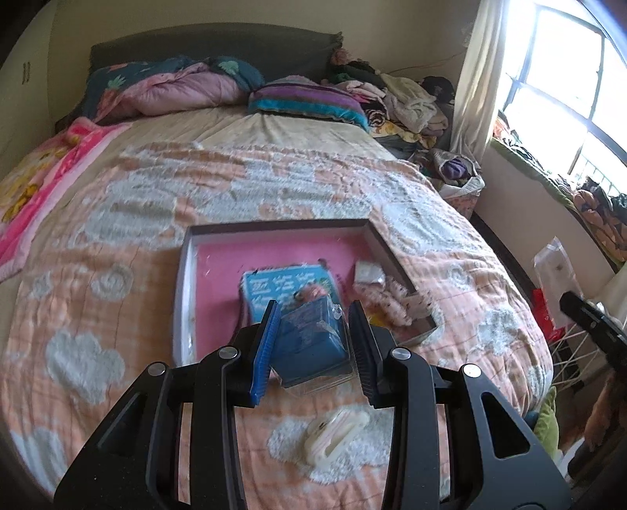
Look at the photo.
I'd like the distance from the camera to the spot at pixel [365, 161]. [m] Tell me briefly.
It's about 0.705 m away.
how far away is the spot at pixel [365, 161] from the spot at pixel [112, 173]
[m] Tell me briefly.
Best guess: 0.741 m.
Along the viewing direction, how far away is the spot at pixel [394, 357]? [m] Tell me briefly.
0.074 m.
How far is the spot at pixel [125, 114] located from the spot at pixel [325, 376]? [m] Tell me briefly.
Roughly 1.346 m.
Depth to the spot at pixel [452, 182], please. [m] Tell me briefly.
1.326 m, roughly.
Estimate how far from the lens the spot at pixel [112, 173] is. [m] Tell me briefly.
0.444 m or so.
Work out how much farther the spot at pixel [125, 114] lies from the camera than the spot at pixel [306, 262] does. [m] Tell me briefly.
Close to 0.408 m.
how far away is the spot at pixel [325, 376] from the camera in this shot
[m] Tell me briefly.
I'd estimate 0.094 m.
